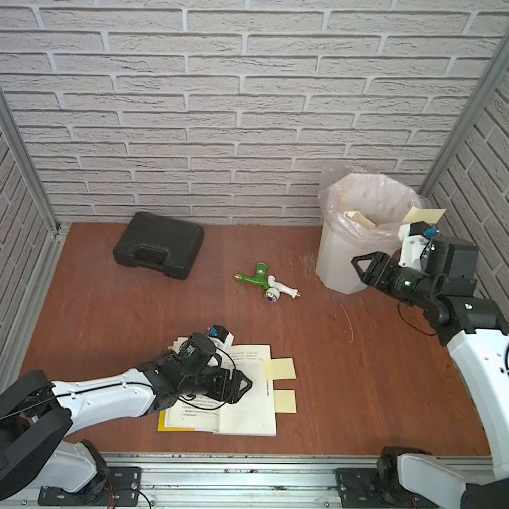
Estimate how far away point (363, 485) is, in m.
0.756
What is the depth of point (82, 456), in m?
0.618
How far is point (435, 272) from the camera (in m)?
0.580
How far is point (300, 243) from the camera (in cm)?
119.9
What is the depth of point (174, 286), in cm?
107.8
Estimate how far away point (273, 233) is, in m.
1.220
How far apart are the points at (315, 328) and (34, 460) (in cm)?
75.2
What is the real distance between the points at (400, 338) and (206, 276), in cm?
55.7
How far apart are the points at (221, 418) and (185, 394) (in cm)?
17.2
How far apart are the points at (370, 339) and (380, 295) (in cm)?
14.6
